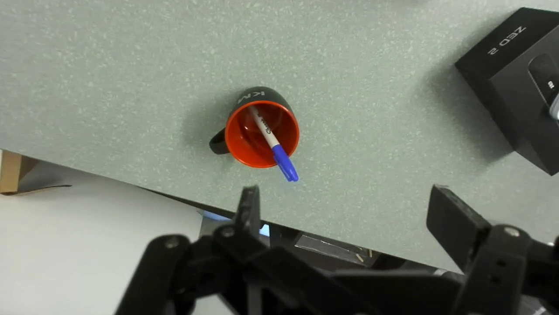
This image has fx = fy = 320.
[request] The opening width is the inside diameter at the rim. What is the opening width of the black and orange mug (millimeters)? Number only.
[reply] 83
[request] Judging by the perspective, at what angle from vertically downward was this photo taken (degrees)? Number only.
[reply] 30
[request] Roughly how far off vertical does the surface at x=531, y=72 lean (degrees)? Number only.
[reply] 89
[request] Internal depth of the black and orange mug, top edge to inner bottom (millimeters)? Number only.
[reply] 75
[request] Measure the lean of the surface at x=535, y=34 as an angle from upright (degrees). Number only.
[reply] 3
